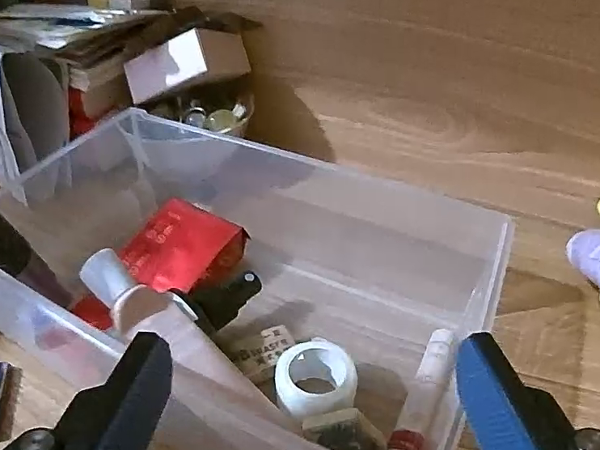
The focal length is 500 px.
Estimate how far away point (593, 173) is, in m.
0.332
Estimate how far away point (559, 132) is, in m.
0.328
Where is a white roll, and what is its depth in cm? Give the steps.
Pixel: (312, 360)
Endpoints: (276, 388), (355, 366)
Span in pixels = sqrt((355 - 276)**2 + (388 - 366)**2) = 82 px
True span ~ 3.8 cm
Distance from the camera = focal length * true span / span in pixels = 500 * 3.8 / 82 = 23.2 cm
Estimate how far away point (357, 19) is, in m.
0.347
